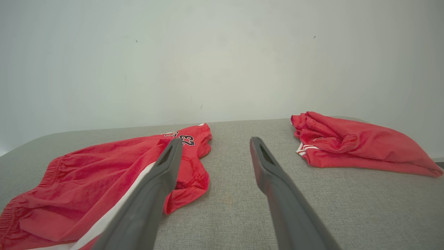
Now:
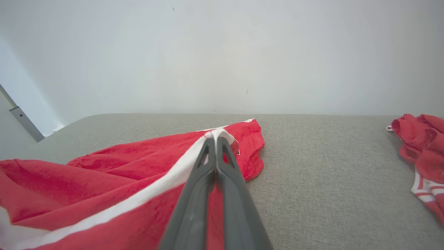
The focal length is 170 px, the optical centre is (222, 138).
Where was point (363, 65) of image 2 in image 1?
[279, 85]
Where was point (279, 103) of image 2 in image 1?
[227, 115]
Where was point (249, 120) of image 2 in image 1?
[202, 124]
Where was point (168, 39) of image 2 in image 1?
[132, 64]
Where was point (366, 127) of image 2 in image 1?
[279, 123]
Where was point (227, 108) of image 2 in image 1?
[186, 121]
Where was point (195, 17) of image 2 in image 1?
[155, 49]
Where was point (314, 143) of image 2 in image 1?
[244, 134]
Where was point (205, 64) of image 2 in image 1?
[165, 85]
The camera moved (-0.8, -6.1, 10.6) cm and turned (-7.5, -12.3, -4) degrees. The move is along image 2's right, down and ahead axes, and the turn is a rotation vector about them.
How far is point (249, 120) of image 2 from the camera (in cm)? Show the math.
Match in image 1: (202, 124)
Lens distortion: small
With the camera's turn undone = (202, 124) rotated by (7.5, 12.3, 4) degrees = (240, 101)
Parallax in y = 101 − 120 = -19 px
Pixels from centre = 101 − 138 = -37 px
Depth = (focal length × move down − pixels from centre × move ahead) / parallax = (170 × (-6.1) − (-37) × 10.6) / (-19) = (-1037 − (-392.2)) / (-19) = -644.8 / (-19) = 33.9 cm
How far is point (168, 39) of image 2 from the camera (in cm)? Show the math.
Match in image 1: (132, 64)
Lens distortion: small
With the camera's turn undone = (132, 64) rotated by (7.5, 12.3, 4) degrees = (176, 38)
Parallax in x = 176 − 168 = 8 px, too small to triangulate
Estimated depth ≈ 51.2 cm
